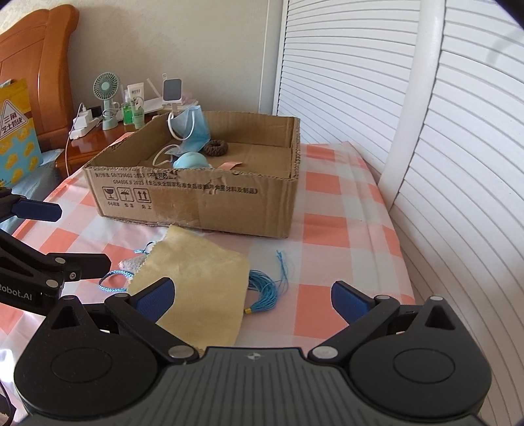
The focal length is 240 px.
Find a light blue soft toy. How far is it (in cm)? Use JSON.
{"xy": [190, 160], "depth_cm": 28.1}
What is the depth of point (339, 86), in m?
0.513
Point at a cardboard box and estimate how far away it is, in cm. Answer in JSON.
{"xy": [250, 199], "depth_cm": 23.1}
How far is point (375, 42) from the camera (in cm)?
34.7
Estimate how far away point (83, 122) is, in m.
0.638
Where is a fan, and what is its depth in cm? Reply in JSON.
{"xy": [106, 83], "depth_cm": 61.9}
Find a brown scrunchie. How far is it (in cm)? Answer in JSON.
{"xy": [215, 148], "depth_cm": 37.9}
